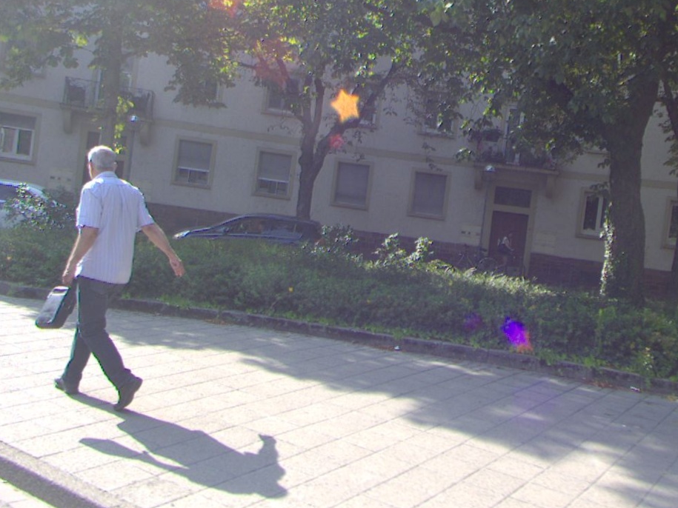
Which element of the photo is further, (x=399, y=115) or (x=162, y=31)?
(x=399, y=115)

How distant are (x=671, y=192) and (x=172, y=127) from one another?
18.4 metres

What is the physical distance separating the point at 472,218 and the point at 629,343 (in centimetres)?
2018

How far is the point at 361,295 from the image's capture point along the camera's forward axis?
8.68 metres

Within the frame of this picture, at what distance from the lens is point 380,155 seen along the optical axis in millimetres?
27831

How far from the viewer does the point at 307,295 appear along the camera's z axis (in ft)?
27.8

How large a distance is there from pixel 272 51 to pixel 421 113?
52.3ft

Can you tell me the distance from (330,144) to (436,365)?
1738cm

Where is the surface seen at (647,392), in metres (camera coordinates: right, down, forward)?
(2.88, 1.25, 6.62)

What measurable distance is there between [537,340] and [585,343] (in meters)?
0.49

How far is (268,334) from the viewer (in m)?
7.94

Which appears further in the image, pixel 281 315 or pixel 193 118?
pixel 193 118

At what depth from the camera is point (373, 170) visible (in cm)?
2789

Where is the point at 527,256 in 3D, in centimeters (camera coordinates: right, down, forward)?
(702, 10, 2673)

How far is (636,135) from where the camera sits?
11.7 metres

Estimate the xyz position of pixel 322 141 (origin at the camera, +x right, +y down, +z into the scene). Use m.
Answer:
(-0.57, -4.13, 27.99)

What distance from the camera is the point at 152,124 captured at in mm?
27357

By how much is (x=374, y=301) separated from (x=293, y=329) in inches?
39.2

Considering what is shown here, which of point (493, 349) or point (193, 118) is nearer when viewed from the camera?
point (493, 349)

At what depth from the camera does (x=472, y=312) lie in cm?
806

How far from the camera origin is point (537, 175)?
2647cm

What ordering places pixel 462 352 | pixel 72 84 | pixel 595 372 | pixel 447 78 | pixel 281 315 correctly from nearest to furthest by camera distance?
pixel 595 372 < pixel 462 352 < pixel 281 315 < pixel 447 78 < pixel 72 84

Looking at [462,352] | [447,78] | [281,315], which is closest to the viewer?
[462,352]
